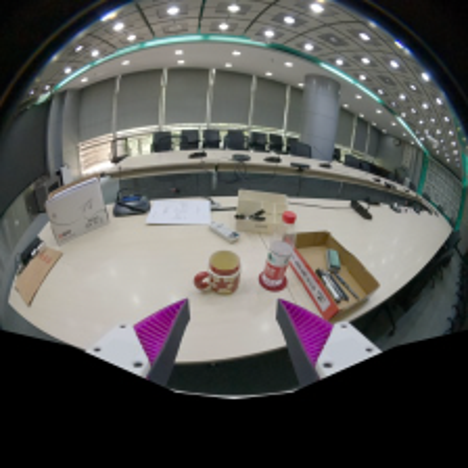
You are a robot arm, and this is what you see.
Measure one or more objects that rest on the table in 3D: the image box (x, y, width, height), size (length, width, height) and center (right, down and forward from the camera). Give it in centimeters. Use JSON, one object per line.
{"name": "red and beige mug", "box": [194, 251, 46, 44], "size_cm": [11.3, 7.2, 9.6], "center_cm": [-4.5, 11.1, 47.8]}

